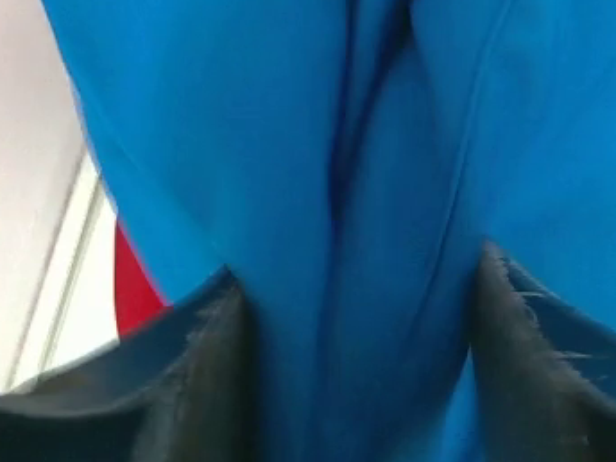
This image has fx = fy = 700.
Q1. Which is at less depth: the spot at (477, 253) or the spot at (590, 147)?
A1. The spot at (477, 253).

Q2. how about the spot at (391, 154), is it farther than 34 centimetres from the camera
A2. Nope.

Q3. Find the depth of the spot at (145, 419).
A3. 6.6 centimetres.

Q4. Depth reading at the spot at (47, 224)?
A4. 30.3 centimetres.

Q5. How far does the camera sit from the spot at (330, 56)?
A5. 17.2 centimetres.

Q6. Need depth of the spot at (473, 228) from the camera.
A6. 15.7 centimetres.

Q7. Based on this photo, what's the distance between the spot at (477, 253) and the spot at (473, 228)?
A7. 1.7 centimetres.

